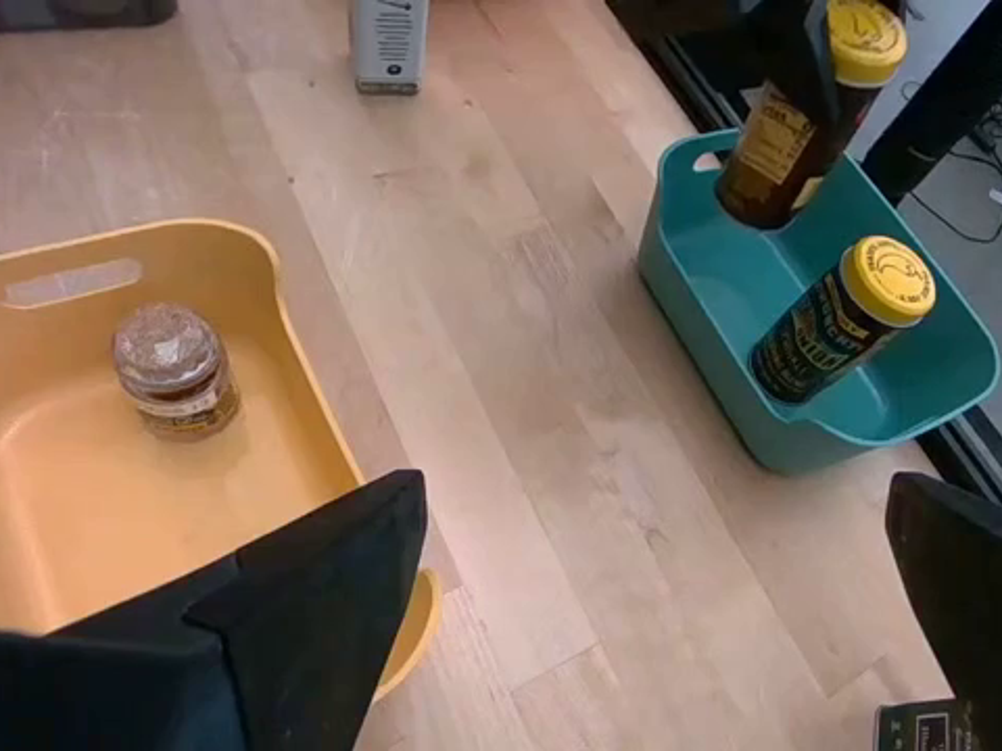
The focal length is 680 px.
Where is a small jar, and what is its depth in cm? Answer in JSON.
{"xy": [174, 368], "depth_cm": 26.3}
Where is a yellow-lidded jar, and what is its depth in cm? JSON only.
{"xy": [873, 295], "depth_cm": 32.8}
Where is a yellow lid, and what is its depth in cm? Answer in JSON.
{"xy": [869, 42], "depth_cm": 28.2}
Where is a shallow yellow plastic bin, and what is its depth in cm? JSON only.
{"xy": [80, 510], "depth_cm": 28.0}
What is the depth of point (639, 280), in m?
0.434
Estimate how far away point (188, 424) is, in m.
0.293
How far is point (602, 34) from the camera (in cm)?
55.1
